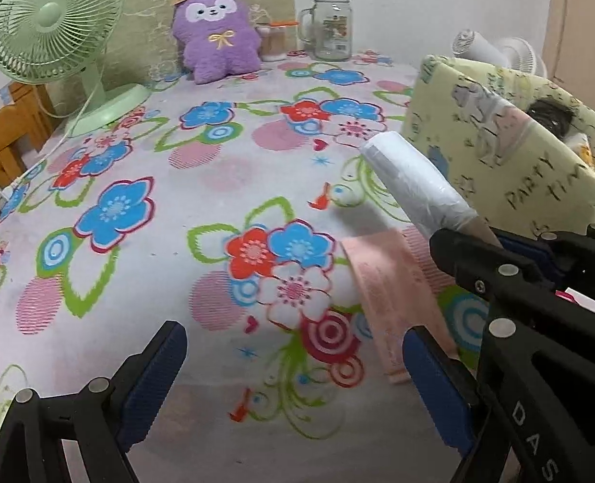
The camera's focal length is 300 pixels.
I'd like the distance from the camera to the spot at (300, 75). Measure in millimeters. In camera coordinates, the spot at (300, 75) has a depth of 422 mm.
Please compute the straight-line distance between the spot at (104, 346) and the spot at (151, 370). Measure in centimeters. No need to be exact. From the spot at (104, 346) to the spot at (151, 370) it is 10 cm.
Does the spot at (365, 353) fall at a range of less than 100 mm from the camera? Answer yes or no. no
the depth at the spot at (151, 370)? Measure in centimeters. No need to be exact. The z-distance from the camera to the spot at (151, 370) is 8 cm.
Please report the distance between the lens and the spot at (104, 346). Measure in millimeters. From the viewpoint of this photo, the spot at (104, 346) is 141 mm away.
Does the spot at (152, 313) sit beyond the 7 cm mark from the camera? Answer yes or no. yes
